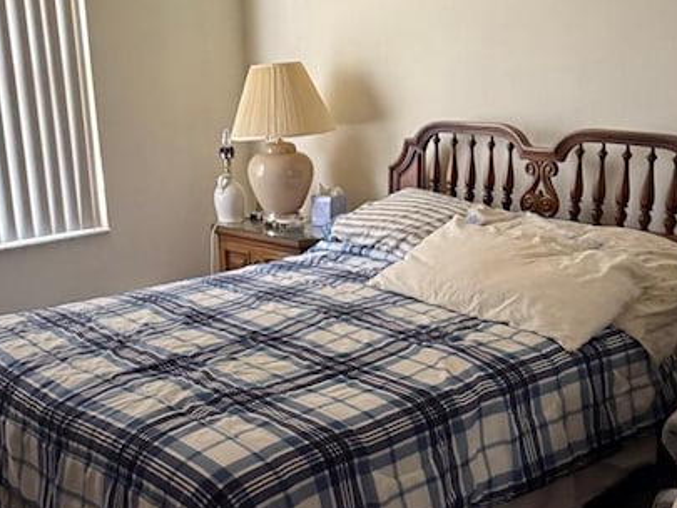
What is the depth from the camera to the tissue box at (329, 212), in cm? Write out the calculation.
Edge pixels: (323, 188), (323, 235)
True span across the line of sight: about 20.0 cm
Span in the image = 235 - 188 = 47 px
Focal length: about 1000 px
Depth = focal length * true span / span in the image = 1000 * 20.0 / 47 = 425.5 cm
